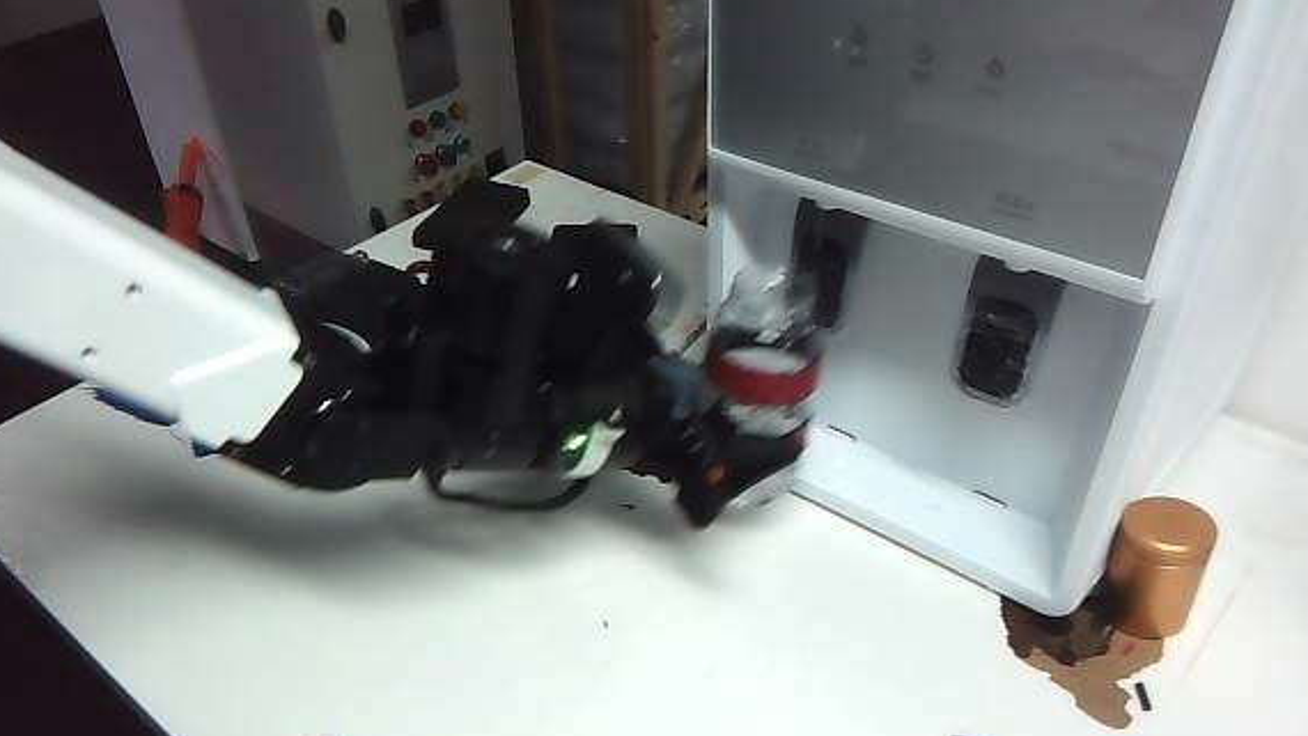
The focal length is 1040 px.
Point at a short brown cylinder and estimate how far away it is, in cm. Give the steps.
Pixel: (1169, 535)
Opposite edges: (1133, 635), (1178, 501)
Apparent size = √((1178 − 1133)² + (635 − 501)²) = 141 px
True size ≈ 7.8 cm
Distance from the camera = focal length × true size ÷ apparent size = 1040 × 7.8 ÷ 141 = 57.5 cm
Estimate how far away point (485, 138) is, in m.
2.203
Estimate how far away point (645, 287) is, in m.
0.492
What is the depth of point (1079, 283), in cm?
44.8
